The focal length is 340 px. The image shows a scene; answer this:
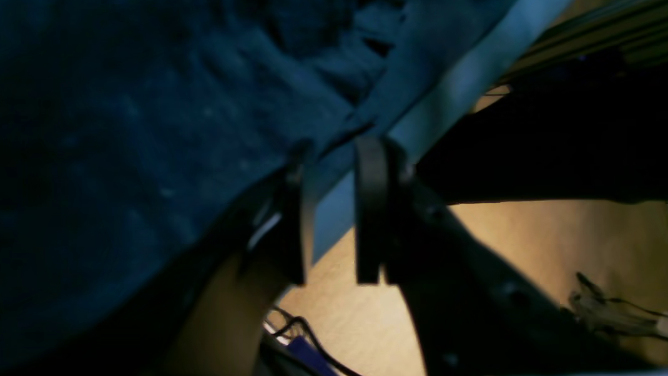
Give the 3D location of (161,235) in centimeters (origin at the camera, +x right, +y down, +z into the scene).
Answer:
(-7.5, 2.1, 15.1)

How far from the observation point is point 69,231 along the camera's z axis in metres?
0.131

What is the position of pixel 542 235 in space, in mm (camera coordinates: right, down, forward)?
(930, 213, 1470)

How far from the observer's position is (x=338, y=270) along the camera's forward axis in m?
1.028

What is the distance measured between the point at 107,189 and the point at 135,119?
0.029 meters

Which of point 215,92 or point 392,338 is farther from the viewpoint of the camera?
point 392,338

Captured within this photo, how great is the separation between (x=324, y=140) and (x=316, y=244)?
60 millimetres

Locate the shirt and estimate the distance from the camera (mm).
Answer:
(96, 152), 128 mm

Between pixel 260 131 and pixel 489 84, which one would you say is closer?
pixel 260 131

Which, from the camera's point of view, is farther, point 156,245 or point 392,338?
point 392,338

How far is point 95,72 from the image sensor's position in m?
0.120

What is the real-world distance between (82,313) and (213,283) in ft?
0.375

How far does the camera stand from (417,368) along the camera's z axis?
1148mm

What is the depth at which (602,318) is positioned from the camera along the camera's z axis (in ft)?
5.042

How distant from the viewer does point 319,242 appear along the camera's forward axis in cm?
19.9

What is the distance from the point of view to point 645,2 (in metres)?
0.495

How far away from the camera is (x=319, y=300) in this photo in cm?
100.0

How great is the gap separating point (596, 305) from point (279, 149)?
6.695 feet
